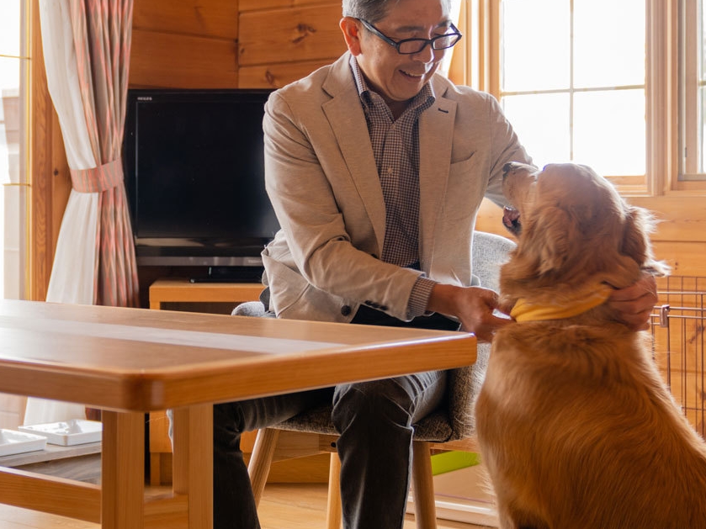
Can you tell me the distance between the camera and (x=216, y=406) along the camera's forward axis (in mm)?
2284

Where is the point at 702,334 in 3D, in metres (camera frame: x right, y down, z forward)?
(0.98, 0.20, 3.75)

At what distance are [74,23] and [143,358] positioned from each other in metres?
2.69

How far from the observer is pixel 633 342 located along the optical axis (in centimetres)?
207

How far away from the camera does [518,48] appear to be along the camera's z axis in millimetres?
4237

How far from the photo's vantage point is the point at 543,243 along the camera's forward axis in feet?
6.92

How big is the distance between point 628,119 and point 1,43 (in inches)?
78.9

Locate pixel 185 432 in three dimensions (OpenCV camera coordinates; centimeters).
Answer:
(-23, 23, 176)

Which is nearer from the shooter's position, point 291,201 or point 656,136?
point 291,201

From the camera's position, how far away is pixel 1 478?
1.85 metres

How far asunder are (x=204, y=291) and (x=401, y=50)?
1659mm

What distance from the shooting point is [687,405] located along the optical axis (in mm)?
3794

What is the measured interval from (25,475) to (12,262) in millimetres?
2346

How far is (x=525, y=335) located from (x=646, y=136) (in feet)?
6.59

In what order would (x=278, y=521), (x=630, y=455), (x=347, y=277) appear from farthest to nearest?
(x=278, y=521), (x=347, y=277), (x=630, y=455)

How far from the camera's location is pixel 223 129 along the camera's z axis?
164 inches

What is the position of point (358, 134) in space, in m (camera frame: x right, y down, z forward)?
(0.01, -0.26, 2.53)

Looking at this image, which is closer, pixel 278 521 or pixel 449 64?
pixel 278 521

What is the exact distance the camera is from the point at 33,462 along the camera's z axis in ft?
11.0

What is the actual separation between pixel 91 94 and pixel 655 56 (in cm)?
174

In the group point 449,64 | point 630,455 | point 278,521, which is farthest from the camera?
point 449,64

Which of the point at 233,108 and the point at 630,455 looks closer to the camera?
the point at 630,455

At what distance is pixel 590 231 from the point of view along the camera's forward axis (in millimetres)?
2088
